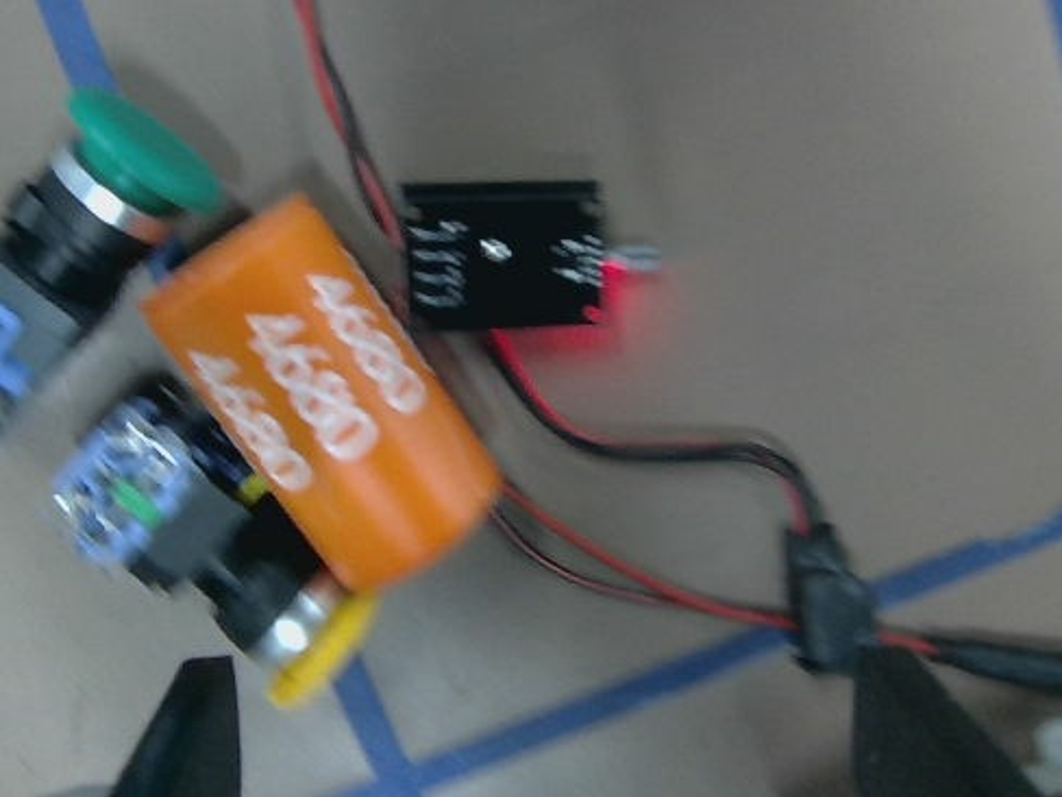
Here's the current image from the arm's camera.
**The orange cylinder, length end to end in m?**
0.085 m

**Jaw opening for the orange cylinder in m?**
0.044 m

